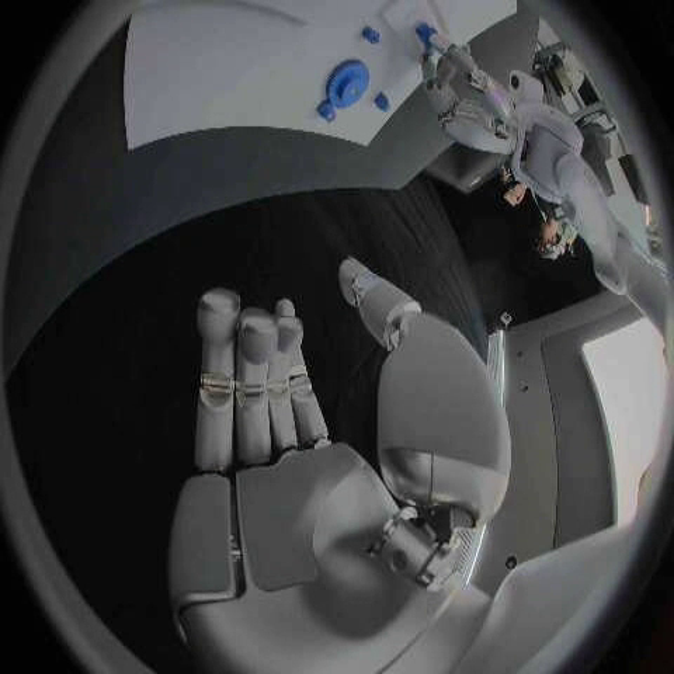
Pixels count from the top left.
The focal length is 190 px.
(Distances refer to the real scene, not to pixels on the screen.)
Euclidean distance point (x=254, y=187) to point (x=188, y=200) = 0.115 metres
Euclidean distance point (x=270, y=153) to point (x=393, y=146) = 0.337 metres
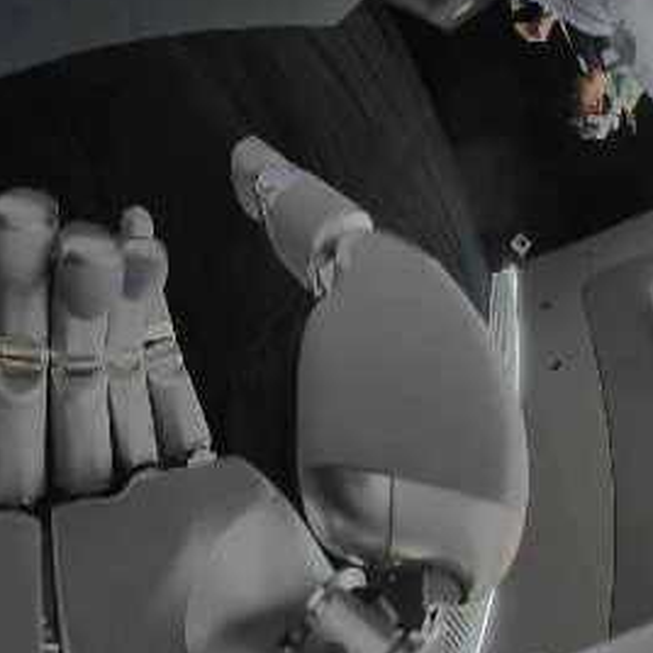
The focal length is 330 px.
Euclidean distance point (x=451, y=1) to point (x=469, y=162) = 1.994 metres
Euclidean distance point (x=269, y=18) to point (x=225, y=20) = 0.123 metres
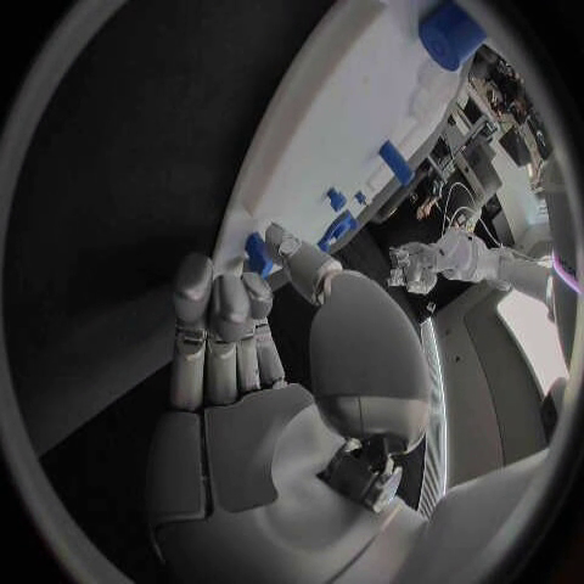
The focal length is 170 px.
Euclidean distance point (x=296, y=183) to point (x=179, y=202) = 0.066 metres
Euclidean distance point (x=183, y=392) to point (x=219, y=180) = 0.089 metres
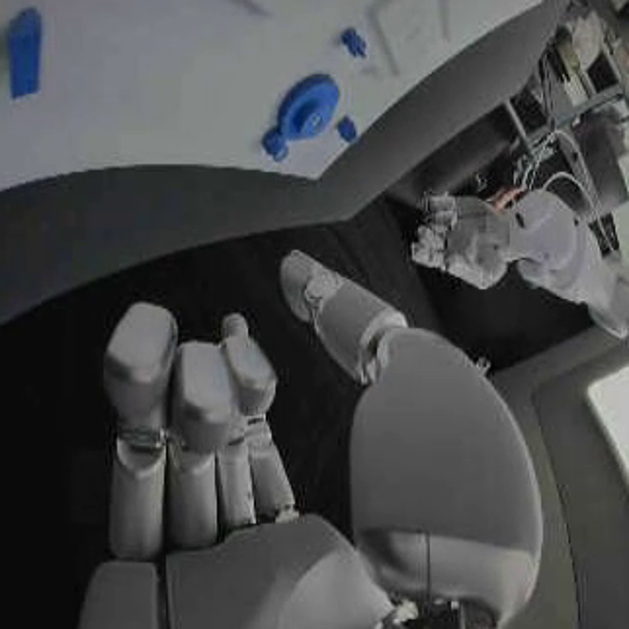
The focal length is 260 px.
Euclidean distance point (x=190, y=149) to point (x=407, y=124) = 0.386 metres
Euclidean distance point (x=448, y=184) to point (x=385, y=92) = 1.364 metres
